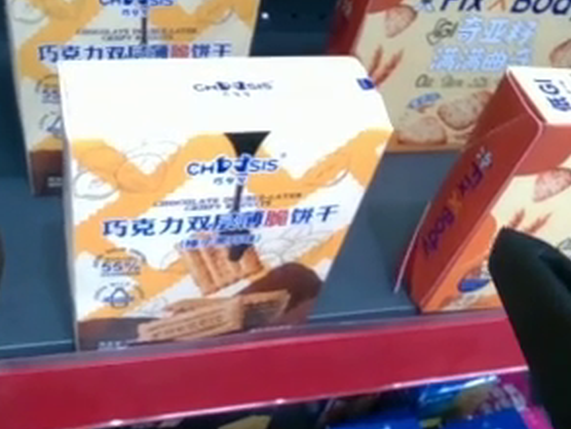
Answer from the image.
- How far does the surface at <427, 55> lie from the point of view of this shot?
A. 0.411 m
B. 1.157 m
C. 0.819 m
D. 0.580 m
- A
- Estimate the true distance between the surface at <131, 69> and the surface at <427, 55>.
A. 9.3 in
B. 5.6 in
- A
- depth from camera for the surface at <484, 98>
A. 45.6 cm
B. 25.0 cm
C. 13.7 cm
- A
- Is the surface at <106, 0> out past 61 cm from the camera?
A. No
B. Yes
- A
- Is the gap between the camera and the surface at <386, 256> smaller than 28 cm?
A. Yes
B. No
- B
